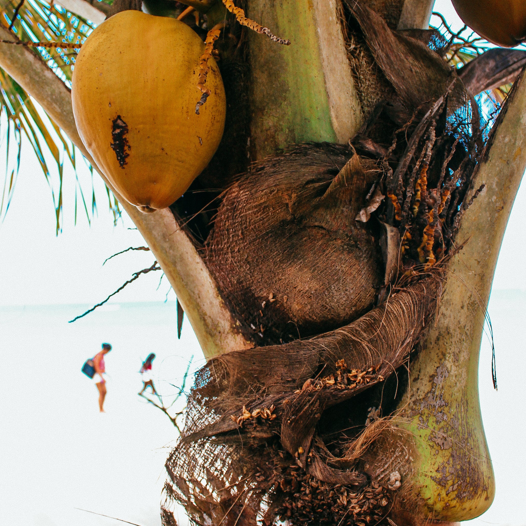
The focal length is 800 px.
depth to the hanging coconut located at column 146, row 106 = 0.889 m.
distance from the hanging coconut located at column 146, row 106 to the dried inflorescence branch located at column 204, row 64 = 0.080 m.
more distant: the dried inflorescence branch located at column 204, row 64 or the point at column 365, row 30 = The point at column 365, row 30.
the point at column 360, row 505 depth value = 0.902 m.
